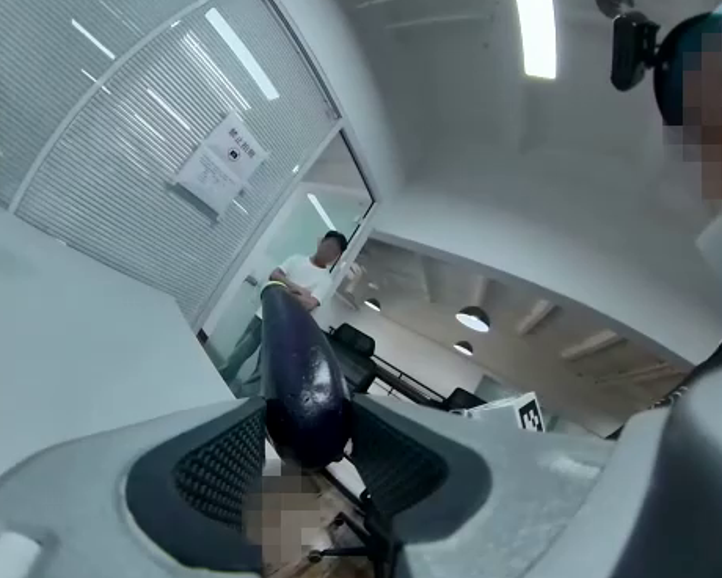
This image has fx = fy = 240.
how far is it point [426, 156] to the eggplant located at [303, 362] 3.29 meters.
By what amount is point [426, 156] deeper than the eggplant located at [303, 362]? 2.67 meters.
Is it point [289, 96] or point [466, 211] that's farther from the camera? Point [466, 211].
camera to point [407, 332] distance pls 7.14 meters.
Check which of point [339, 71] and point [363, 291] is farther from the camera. Point [363, 291].
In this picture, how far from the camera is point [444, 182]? 2.51 meters.
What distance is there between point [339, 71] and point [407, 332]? 6.63 meters.
